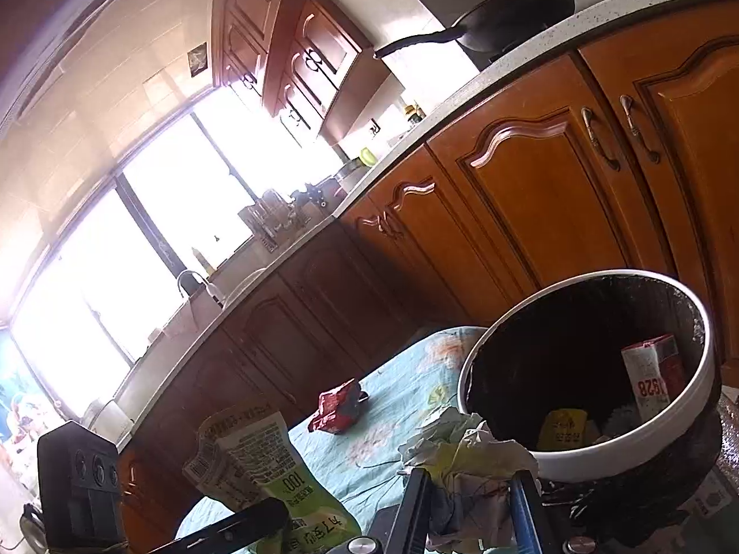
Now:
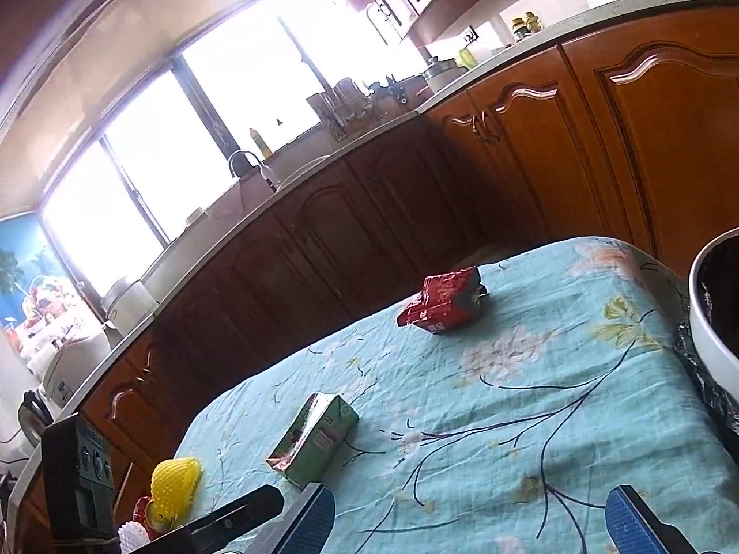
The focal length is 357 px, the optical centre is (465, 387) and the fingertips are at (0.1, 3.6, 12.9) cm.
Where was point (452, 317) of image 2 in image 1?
[339, 421]
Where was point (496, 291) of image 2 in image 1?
[373, 394]
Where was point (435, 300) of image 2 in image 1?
[326, 411]
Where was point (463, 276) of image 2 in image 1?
[345, 389]
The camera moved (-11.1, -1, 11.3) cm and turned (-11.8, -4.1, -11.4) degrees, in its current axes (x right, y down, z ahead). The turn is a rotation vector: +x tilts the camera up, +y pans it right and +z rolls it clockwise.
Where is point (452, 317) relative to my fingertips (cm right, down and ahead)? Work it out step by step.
Match in image 1: (339, 421)
Lens distortion: too large to triangulate
Depth by eye ≈ 31.5 cm
Right of the camera ≈ -1.2 cm
Down from the camera ≈ -6.4 cm
Offset = (right, down, depth) - fingertips = (-1.2, -6.4, 31.5) - (0.1, 3.6, 12.9) = (-1.3, -10.0, 18.6) cm
Between the fingers? no
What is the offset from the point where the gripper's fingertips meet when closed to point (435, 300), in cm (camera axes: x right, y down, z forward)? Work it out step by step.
Match in image 1: (326, 411)
Lens distortion: too large to triangulate
Depth by eye ≈ 31.5 cm
Right of the camera ≈ -2.8 cm
Down from the camera ≈ -7.9 cm
Offset = (right, down, depth) - fingertips = (-2.8, -7.9, 31.5) - (0.1, 3.6, 12.9) = (-2.9, -11.5, 18.6) cm
Between the fingers? no
